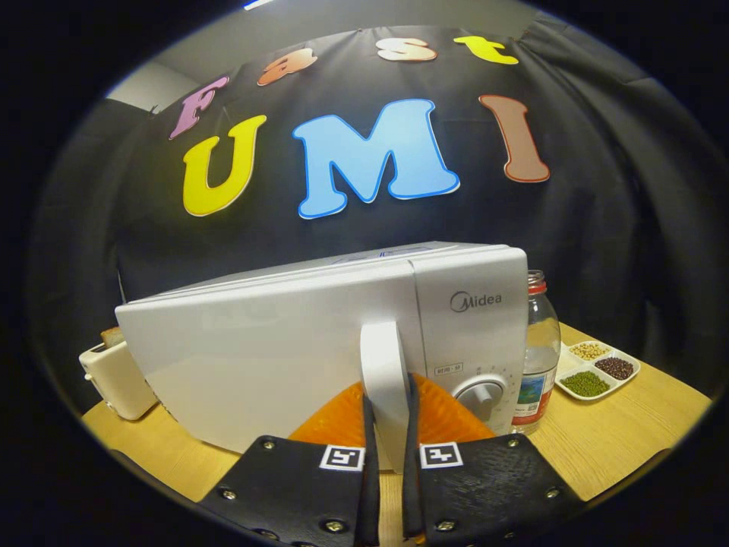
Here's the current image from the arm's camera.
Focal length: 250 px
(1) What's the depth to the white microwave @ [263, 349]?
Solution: 139 mm
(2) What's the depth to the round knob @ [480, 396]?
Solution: 124 mm
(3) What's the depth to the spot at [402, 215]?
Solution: 482 mm
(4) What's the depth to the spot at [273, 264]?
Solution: 541 mm
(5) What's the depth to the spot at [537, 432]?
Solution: 170 mm
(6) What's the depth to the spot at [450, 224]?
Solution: 472 mm
